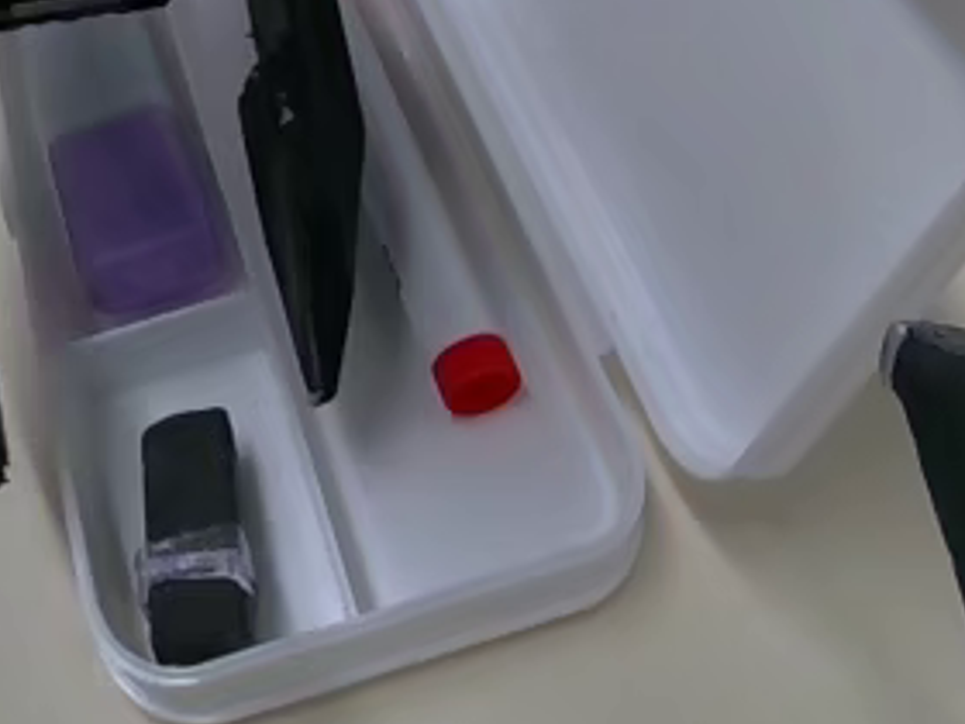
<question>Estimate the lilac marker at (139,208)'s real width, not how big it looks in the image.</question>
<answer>roughly 1.1 in</answer>
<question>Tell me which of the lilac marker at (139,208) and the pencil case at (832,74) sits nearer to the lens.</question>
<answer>the pencil case</answer>
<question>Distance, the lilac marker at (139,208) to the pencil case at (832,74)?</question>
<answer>roughly 4.8 in</answer>
